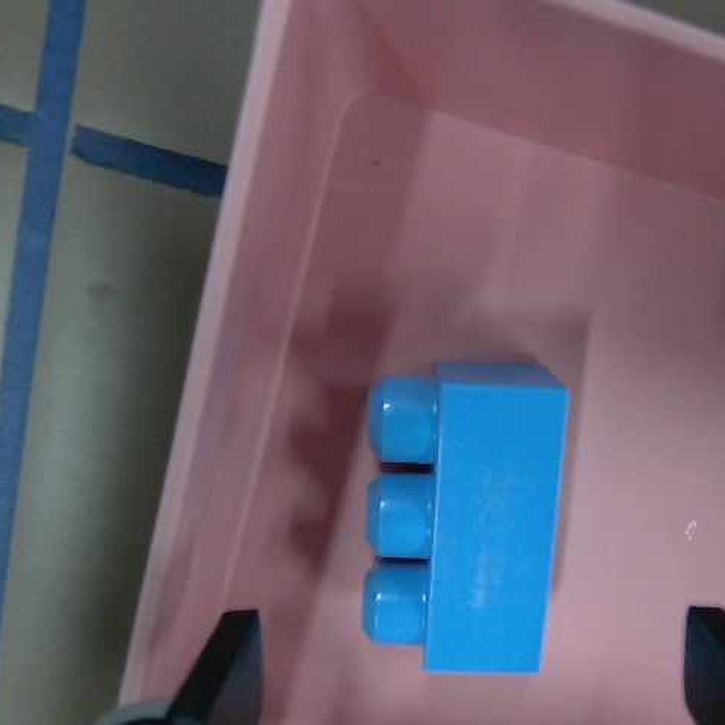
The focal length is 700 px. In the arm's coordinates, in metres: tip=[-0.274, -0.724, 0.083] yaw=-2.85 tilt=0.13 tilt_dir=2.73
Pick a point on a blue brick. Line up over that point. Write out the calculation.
Blue brick: pixel (464, 532)
Spot straight below the gripper: (447, 521)
Gap right in the image ≈ 0.005 m
Gap up in the image ≈ -0.004 m
Image right, in the arm's axes = (cos(yaw), sin(yaw)) = (cos(-2.85), sin(-2.85)) = (-0.958, -0.287)
Image up, in the arm's axes = (-sin(yaw), cos(yaw)) = (0.287, -0.958)
Move = gap right × image right + gap up × image up = 0.005 × (-0.958, -0.287) + (-0.004) × (0.287, -0.958) = (-0.006, 0.002) m
Goal = tip + move = (-0.274, -0.724) + (-0.006, 0.002) = (-0.280, -0.722) m
Distance to move = √((-0.006)² + 0.002²) = 0.006 m
Lined up before the move (within 0.02 m)? 0.006 < 0.02, so yes
